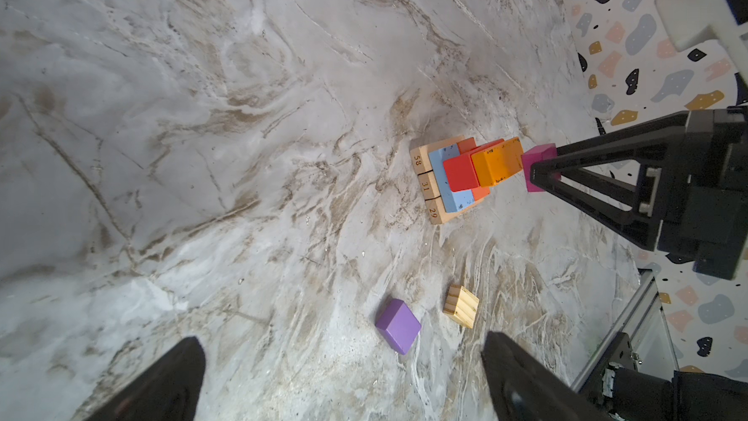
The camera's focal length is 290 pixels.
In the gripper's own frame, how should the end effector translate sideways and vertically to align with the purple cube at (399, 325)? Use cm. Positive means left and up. (-5, -12)
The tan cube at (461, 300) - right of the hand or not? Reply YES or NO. YES.
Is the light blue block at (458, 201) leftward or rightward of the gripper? right
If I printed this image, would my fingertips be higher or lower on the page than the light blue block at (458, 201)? Lower.
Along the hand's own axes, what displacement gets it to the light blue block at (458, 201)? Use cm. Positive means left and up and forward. (-11, -5, 19)
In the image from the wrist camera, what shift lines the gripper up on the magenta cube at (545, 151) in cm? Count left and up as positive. (-16, 1)
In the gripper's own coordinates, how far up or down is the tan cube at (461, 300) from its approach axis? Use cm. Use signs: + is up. -13
